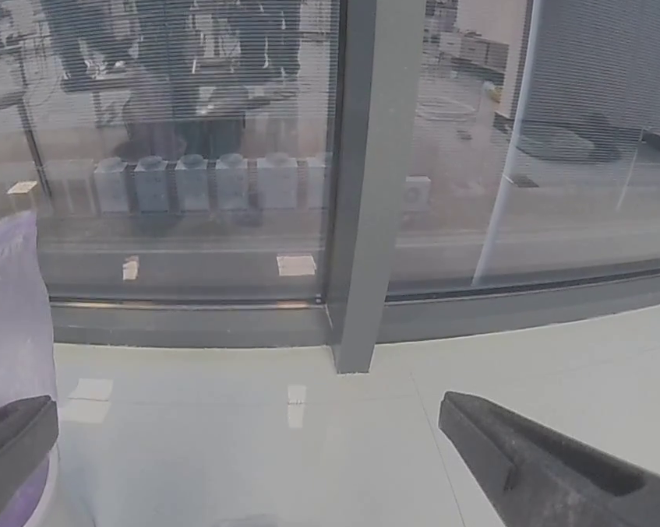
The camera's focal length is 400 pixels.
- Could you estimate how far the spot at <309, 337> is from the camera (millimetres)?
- around 843 mm
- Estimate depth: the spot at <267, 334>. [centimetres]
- around 82.6 cm
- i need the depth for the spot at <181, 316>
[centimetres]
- around 78.1 cm
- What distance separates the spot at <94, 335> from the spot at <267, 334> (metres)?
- around 0.371 m
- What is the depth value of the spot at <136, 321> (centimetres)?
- around 76.8 cm
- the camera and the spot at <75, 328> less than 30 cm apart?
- no
